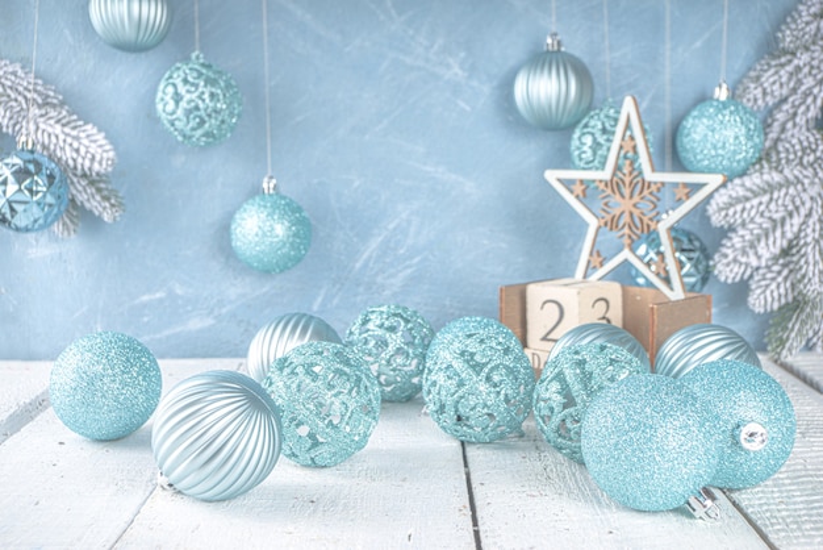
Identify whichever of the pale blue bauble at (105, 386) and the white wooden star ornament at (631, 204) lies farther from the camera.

The white wooden star ornament

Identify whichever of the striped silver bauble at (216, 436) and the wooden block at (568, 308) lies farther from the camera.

The wooden block

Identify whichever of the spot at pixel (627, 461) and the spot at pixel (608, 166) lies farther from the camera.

The spot at pixel (608, 166)

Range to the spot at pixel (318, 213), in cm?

Around 93.4 cm

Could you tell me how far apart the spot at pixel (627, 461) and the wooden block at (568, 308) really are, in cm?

Around 22.8 cm

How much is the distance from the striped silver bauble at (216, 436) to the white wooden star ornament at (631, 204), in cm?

Around 33.8 cm

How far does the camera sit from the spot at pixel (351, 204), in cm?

Around 93.5 cm

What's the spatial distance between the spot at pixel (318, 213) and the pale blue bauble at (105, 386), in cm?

Around 26.7 cm

